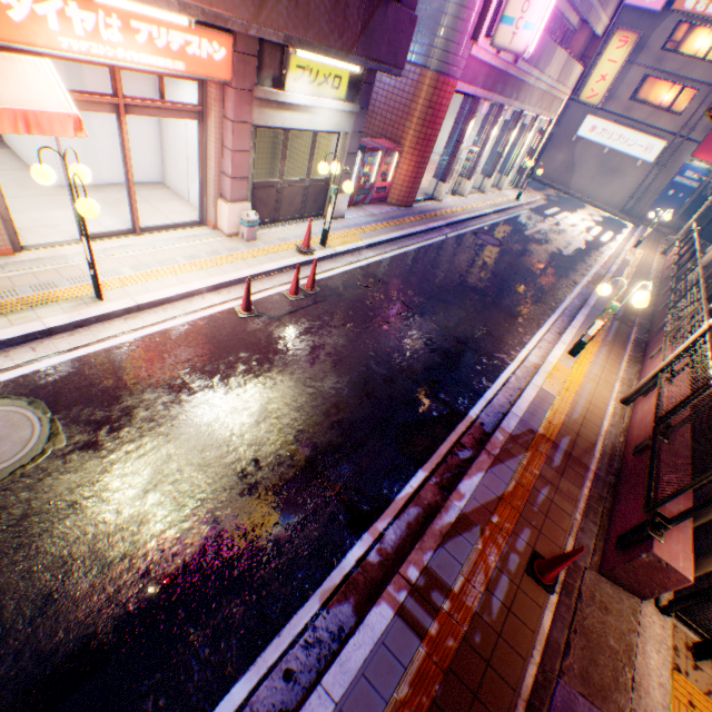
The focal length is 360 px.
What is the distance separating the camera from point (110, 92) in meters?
8.55

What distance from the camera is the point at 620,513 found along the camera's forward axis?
18.2ft

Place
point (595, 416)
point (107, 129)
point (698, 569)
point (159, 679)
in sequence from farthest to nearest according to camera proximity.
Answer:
point (107, 129)
point (595, 416)
point (698, 569)
point (159, 679)

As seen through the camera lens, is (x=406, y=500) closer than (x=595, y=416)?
Yes

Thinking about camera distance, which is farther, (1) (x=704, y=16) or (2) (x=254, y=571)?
(1) (x=704, y=16)

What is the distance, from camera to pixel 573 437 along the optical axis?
7098 millimetres

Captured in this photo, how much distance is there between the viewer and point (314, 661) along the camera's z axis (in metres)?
3.70

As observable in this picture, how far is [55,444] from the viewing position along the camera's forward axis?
4605mm

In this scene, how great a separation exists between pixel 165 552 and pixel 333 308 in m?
5.86

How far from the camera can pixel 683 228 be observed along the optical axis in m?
20.7

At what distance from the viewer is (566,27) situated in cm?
1967

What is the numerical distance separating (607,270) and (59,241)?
783 inches

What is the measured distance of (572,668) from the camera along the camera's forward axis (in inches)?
158

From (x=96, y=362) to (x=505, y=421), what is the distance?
7261 millimetres

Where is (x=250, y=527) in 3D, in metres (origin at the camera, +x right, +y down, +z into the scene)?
(-1.33, 2.17, 4.49)

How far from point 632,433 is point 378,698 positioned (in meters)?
6.87

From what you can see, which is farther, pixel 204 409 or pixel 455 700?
pixel 204 409

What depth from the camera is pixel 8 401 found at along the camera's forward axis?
15.9 ft

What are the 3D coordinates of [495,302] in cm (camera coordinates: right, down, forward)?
(441, -170, 1124)

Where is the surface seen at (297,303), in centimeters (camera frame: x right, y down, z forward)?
(-137, -124, 834)

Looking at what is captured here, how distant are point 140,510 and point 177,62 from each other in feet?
24.4

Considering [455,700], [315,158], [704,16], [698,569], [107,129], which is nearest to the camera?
[455,700]

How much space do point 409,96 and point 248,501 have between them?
14.2m
